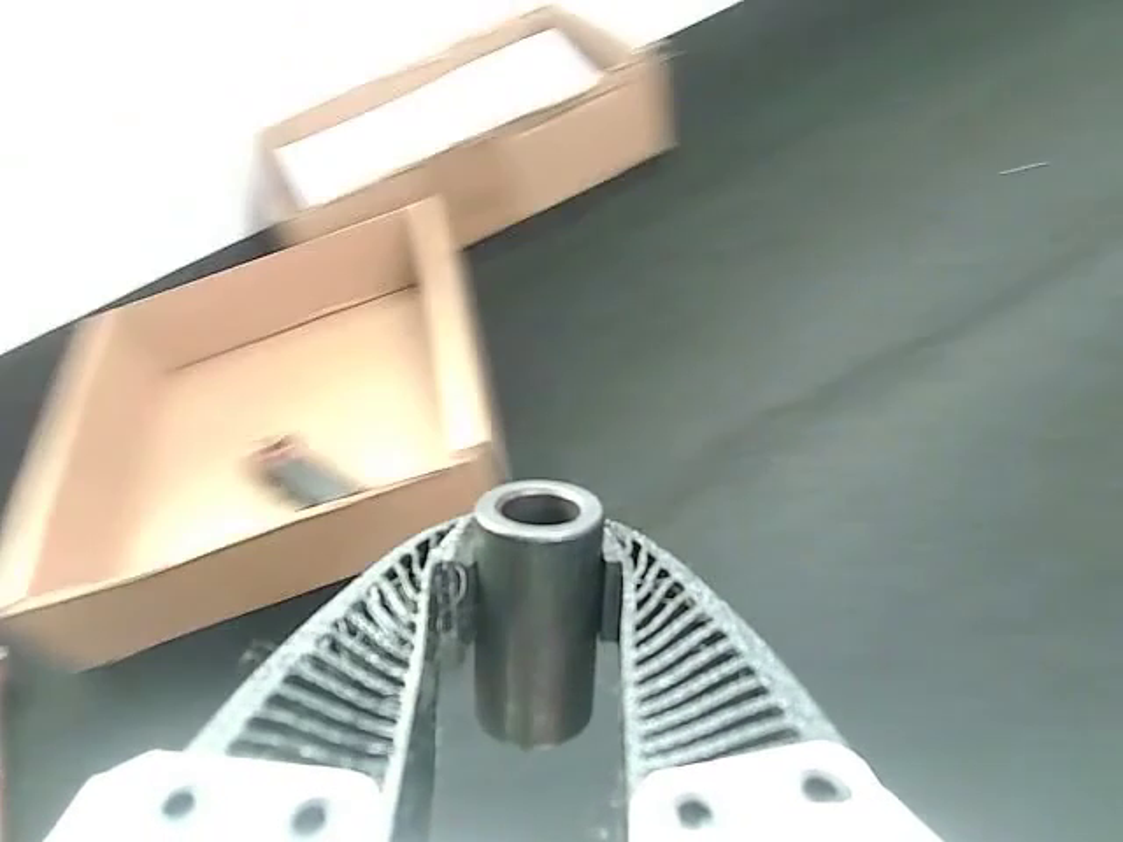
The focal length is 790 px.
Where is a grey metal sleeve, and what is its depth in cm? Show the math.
Position in the image: (536, 621)
Opposite edges: (537, 481), (537, 746)
Apparent span = 746 − 481 = 265 px
Actual span ≈ 4.3 cm
Depth = focal length × actual span / apparent span = 790 × 4.3 / 265 = 12.8 cm
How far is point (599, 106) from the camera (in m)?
0.37
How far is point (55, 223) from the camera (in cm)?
40.7
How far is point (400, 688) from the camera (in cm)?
9.3
